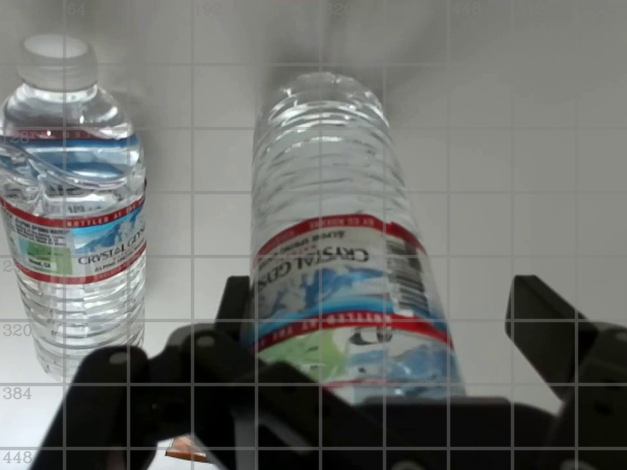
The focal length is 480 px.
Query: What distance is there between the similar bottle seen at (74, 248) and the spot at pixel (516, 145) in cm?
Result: 22.4
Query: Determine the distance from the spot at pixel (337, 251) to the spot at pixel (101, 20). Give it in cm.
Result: 15.3
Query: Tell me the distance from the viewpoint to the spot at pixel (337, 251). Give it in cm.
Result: 13.9
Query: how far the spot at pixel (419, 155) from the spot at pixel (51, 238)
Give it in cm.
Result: 18.4
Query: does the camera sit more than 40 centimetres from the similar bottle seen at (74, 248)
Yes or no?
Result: no
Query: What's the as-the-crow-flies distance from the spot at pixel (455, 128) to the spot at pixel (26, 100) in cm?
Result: 19.6
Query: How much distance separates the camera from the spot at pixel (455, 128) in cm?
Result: 25.1
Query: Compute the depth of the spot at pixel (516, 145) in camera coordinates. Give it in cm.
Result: 26.0
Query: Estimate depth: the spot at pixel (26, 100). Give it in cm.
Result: 17.9
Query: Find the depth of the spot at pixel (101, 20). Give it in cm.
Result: 20.4
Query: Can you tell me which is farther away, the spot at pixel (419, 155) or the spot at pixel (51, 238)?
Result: spot at pixel (419, 155)
